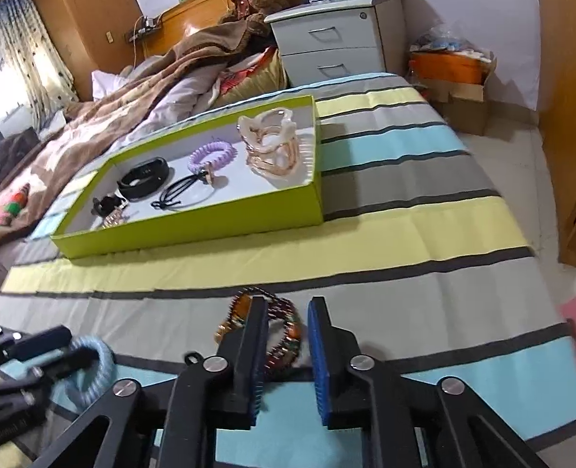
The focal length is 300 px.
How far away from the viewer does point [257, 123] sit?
approx. 24.9 centimetres
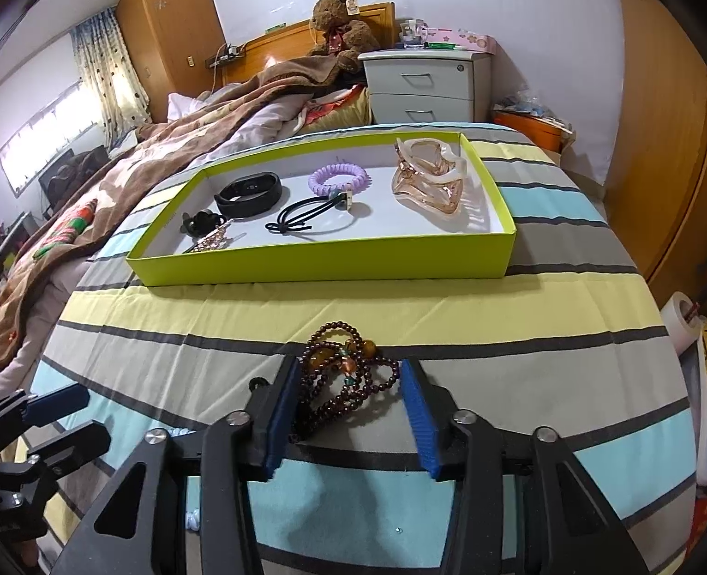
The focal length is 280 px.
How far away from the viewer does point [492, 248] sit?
approx. 13.3 centimetres
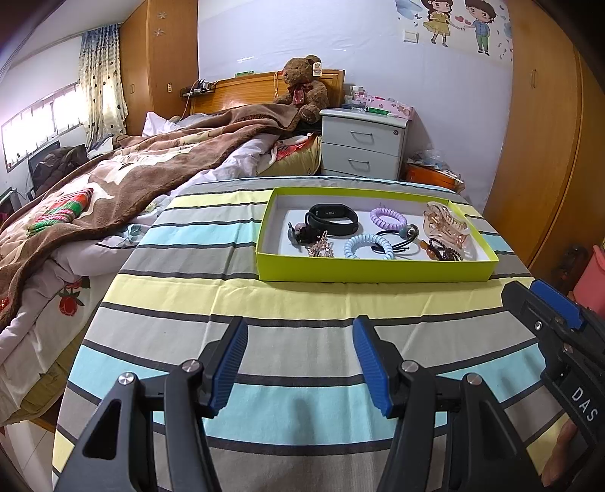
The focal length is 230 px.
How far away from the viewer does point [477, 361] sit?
approx. 14.8 centimetres
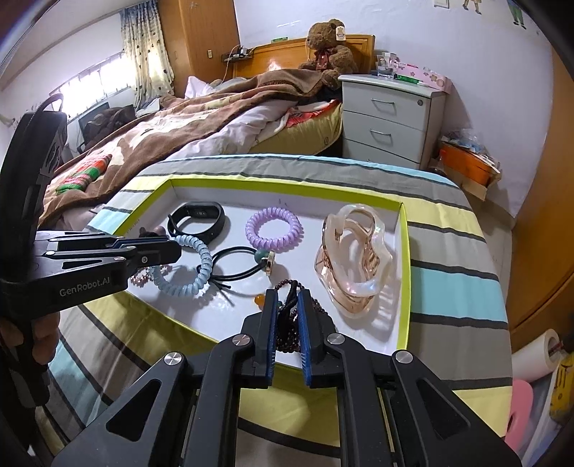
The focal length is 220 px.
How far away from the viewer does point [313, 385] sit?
approx. 6.4 centimetres
